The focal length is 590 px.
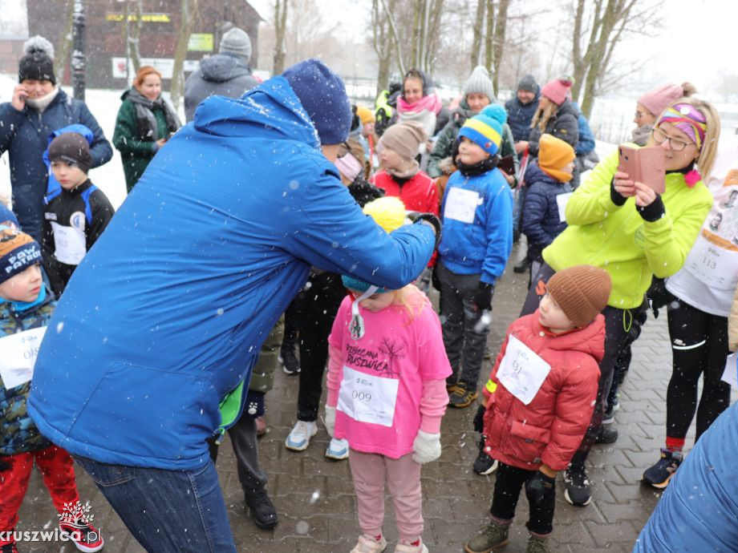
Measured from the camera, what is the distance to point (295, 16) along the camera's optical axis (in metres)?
56.7

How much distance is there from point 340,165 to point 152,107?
3.30m

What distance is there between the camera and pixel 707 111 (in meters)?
2.99

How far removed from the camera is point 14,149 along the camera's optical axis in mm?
4890

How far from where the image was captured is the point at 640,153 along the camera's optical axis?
105 inches

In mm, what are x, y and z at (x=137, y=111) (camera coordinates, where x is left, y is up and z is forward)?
(2271, 1625, 5765)

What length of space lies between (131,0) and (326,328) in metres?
22.9

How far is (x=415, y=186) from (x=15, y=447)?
3049mm

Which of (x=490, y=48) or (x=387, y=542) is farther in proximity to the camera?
(x=490, y=48)

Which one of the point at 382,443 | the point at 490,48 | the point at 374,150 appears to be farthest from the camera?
the point at 490,48

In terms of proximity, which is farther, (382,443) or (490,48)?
(490,48)

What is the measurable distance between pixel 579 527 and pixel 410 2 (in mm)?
27504

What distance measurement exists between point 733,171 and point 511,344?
62.3 inches

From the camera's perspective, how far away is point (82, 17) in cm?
1062

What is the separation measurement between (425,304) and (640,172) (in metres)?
1.15

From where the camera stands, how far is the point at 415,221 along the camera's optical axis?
2.51 meters

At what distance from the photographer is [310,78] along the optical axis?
80.1 inches

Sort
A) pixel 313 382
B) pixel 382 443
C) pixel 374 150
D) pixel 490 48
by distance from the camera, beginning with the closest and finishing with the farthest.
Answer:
pixel 382 443, pixel 313 382, pixel 374 150, pixel 490 48

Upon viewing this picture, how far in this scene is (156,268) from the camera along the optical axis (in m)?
1.61

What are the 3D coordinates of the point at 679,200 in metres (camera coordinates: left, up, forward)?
(-1.59, 0.39, 3.07)

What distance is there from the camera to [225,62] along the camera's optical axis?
5.45m

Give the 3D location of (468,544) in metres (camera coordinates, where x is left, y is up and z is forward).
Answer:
(-0.50, -1.35, 2.99)

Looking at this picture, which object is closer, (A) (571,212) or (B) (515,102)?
(A) (571,212)
